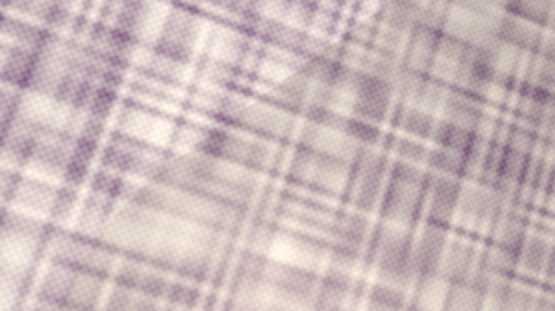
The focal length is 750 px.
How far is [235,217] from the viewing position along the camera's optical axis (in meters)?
0.114

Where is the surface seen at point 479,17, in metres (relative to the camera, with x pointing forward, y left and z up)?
(0.126, -0.034, 0.024)

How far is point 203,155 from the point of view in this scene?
0.115 meters

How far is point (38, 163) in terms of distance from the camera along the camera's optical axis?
11.2 cm

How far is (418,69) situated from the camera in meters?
0.122

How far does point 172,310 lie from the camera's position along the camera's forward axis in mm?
111

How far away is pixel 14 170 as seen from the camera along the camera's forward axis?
111mm

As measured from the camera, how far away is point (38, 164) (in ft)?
0.366

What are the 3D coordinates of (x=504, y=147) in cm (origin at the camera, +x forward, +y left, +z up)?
(12.3, -3.8, 0.1)

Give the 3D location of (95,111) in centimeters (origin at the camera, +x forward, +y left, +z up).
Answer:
(11.4, 2.7, 0.6)

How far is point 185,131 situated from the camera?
11.5 cm

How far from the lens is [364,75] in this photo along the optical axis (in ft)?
0.397
